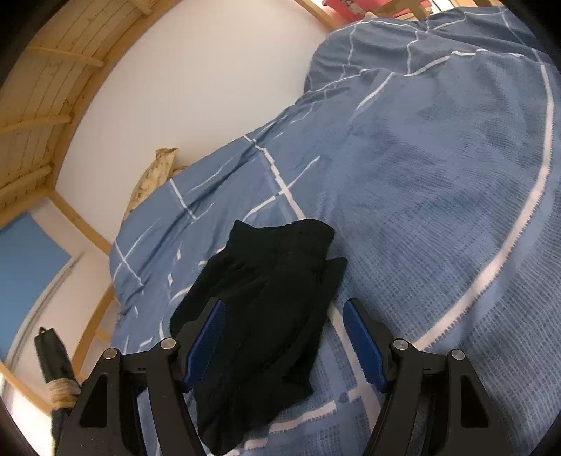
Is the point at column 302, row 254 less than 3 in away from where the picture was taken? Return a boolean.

false

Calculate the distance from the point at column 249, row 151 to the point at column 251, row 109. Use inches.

13.7 in

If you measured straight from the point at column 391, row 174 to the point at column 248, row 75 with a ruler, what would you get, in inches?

40.6 in

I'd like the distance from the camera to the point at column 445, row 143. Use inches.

4.7 in

